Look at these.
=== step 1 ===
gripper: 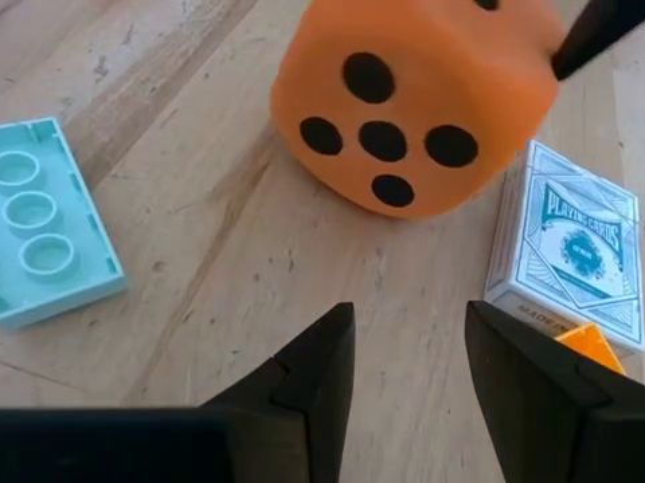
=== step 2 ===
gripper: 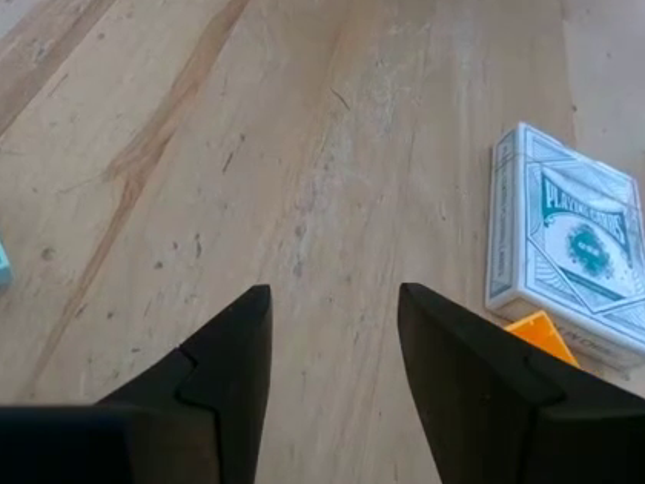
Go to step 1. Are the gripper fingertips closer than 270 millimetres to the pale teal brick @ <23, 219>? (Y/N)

Y

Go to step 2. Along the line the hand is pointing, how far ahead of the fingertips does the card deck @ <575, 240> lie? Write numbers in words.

Eighty-four millimetres

